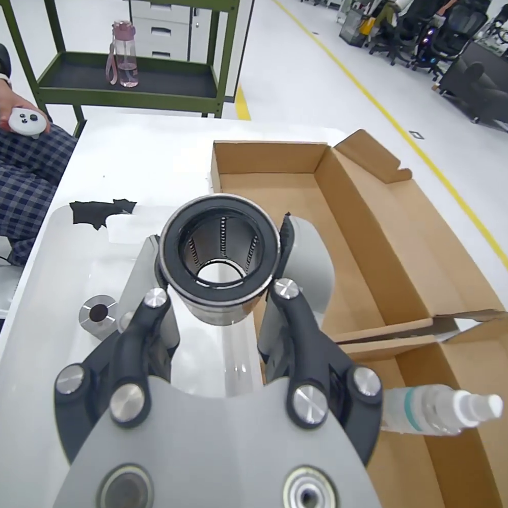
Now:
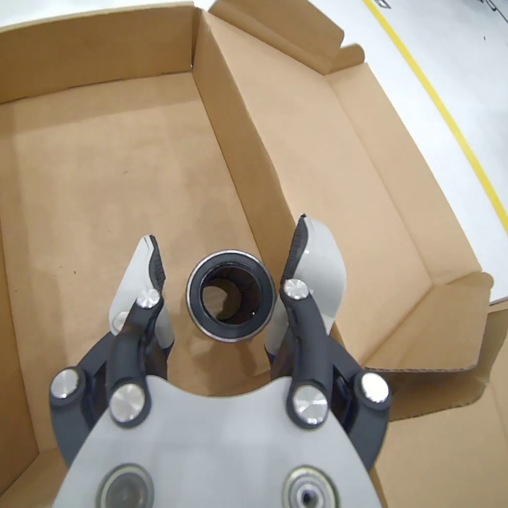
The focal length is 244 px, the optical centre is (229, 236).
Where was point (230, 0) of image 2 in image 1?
[345, 143]
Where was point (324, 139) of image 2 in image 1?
[393, 216]
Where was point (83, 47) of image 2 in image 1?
[270, 155]
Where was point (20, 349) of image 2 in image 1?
hidden
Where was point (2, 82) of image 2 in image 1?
[226, 164]
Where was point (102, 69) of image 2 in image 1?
[272, 166]
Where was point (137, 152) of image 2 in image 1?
[288, 209]
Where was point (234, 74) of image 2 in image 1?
[350, 178]
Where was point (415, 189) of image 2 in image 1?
[452, 256]
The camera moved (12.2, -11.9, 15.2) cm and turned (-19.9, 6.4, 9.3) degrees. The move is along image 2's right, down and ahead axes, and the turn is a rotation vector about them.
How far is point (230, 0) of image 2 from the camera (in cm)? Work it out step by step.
Match in image 1: (345, 143)
Lens distortion: too large to triangulate
Depth by eye ≈ 20.5 cm
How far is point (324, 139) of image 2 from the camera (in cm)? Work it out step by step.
Match in image 1: (393, 216)
Lens distortion: too large to triangulate
Depth by eye ≈ 23.3 cm
